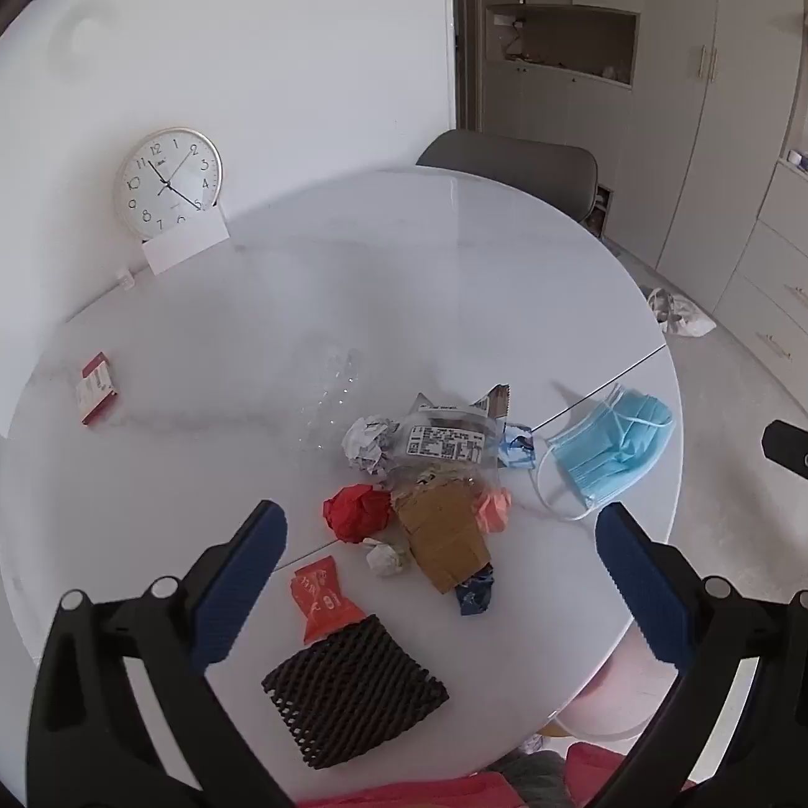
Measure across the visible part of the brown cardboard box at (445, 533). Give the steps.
True size: about 5.3 cm
Opposite edges: (410, 547), (476, 522)
Apparent size = sqrt((476 - 410)^2 + (547 - 522)^2) = 71 px
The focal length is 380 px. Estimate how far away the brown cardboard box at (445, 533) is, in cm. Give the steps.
Depth = focal length * true size / apparent size = 380 * 5.3 / 71 = 28.4 cm
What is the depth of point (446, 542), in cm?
27.2
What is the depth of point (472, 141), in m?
0.821
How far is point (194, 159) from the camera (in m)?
0.545
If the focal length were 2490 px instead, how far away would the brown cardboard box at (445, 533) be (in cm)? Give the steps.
Depth = focal length * true size / apparent size = 2490 * 5.3 / 71 = 185.9 cm
